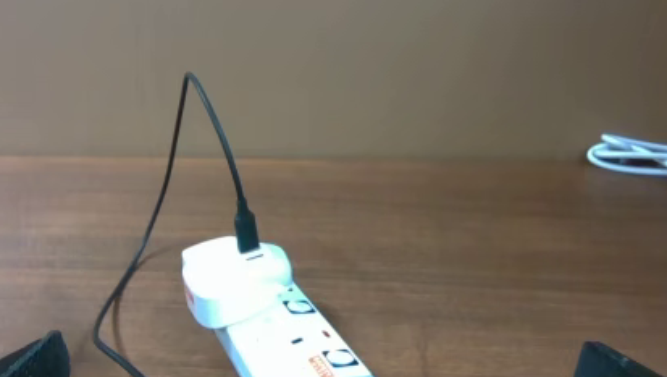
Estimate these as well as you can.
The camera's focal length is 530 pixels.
Is the socket @ (310, 369) nearer to the camera than the spot at pixel (293, 42), or the other way round? Answer "null" if you can't see it.
the socket @ (310, 369)
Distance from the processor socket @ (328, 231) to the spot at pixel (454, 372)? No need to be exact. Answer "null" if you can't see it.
null
